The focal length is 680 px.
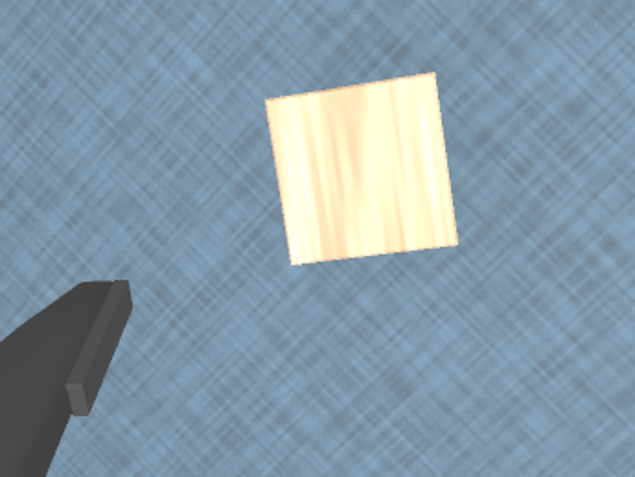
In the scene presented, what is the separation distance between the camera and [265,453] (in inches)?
8.03

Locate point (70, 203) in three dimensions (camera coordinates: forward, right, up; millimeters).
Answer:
(200, -72, 11)

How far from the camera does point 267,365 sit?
0.199 metres

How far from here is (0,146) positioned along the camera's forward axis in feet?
0.656

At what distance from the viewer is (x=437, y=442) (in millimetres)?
194

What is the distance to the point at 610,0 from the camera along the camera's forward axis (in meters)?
0.164

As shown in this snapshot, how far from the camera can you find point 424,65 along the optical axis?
17.5 cm

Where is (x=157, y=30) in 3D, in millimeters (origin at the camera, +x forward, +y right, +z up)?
(185, -45, 58)

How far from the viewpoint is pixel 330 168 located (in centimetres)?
14.7

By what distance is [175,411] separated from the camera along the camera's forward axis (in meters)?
0.206
